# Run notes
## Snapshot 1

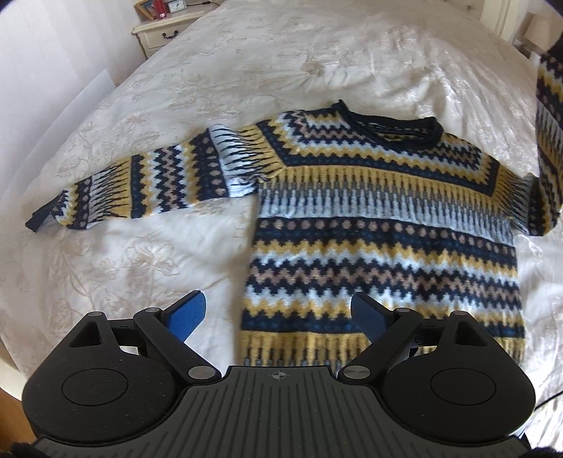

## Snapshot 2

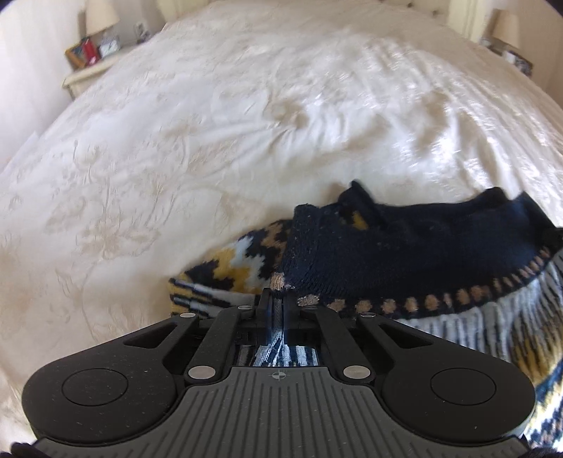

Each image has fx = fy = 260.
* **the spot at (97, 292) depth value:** 7 inches
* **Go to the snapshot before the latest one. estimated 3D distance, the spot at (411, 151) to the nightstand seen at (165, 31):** 63 inches
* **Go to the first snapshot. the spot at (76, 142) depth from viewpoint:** 15 inches
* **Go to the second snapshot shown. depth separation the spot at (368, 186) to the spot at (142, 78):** 7 inches
